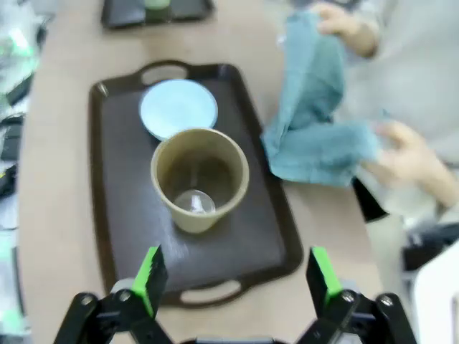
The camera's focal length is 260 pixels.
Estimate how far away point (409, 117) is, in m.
0.346
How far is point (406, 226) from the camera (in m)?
1.502
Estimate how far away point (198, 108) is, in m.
0.385
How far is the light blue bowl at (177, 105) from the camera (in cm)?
39.9
